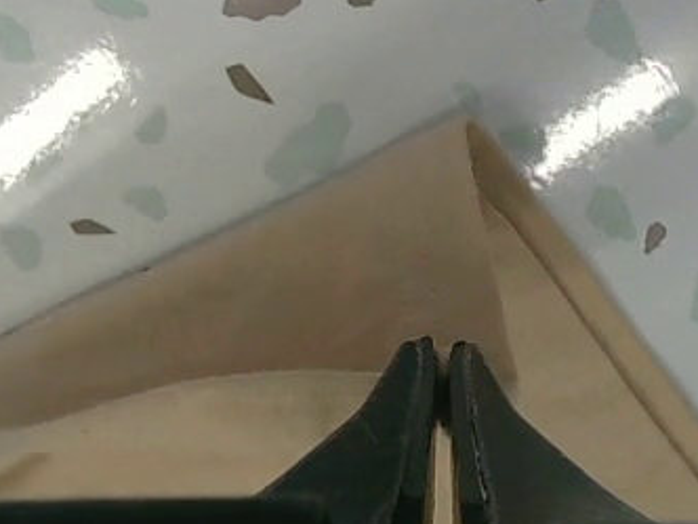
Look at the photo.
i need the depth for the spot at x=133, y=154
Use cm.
About 20.9 cm.
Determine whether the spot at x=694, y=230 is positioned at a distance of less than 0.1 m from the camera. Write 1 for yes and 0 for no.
0
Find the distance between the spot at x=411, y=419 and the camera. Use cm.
Close to 10.5 cm.
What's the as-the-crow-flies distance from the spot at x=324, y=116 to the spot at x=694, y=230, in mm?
About 97 mm, straight-line.
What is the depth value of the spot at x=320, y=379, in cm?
The depth is 21.0 cm.
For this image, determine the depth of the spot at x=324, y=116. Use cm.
About 20.0 cm.
